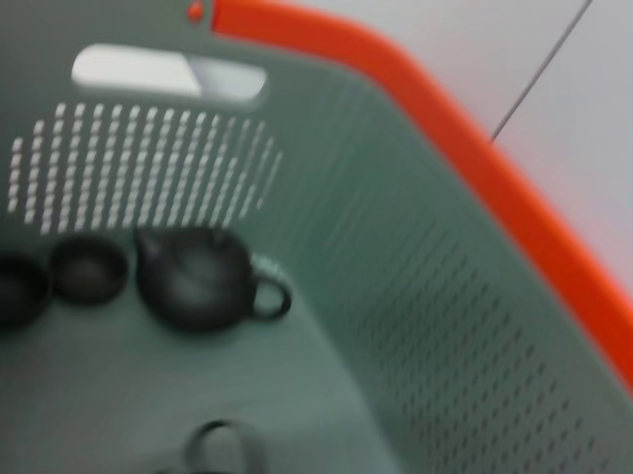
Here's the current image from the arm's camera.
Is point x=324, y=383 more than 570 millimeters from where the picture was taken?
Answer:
no
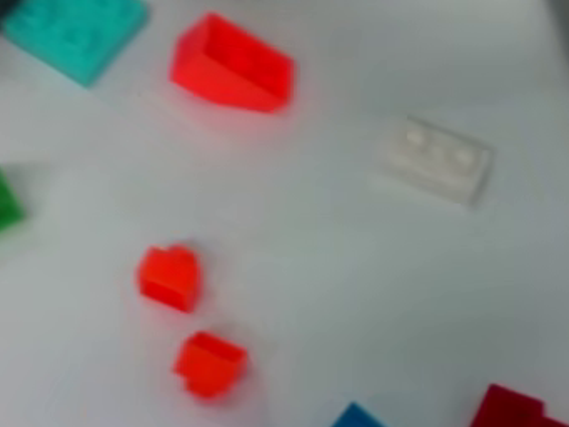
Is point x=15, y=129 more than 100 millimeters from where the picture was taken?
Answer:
yes
